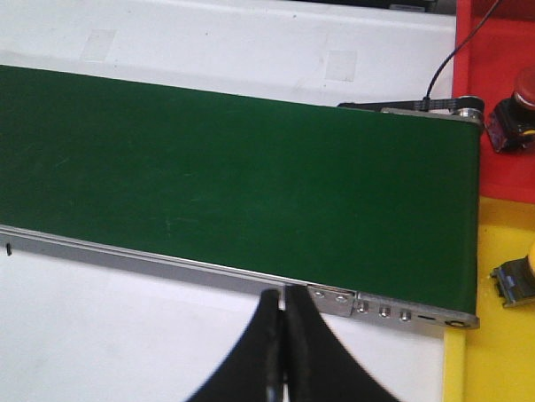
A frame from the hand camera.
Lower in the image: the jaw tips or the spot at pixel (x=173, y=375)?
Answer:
the spot at pixel (x=173, y=375)
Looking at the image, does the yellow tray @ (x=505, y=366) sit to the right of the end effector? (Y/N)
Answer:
Y
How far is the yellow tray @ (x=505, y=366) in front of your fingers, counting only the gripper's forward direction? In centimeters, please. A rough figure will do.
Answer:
roughly 17 centimeters
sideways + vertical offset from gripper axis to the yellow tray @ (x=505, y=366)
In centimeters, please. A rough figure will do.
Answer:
right 16 centimeters / down 16 centimeters
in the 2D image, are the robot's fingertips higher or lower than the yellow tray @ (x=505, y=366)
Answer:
higher
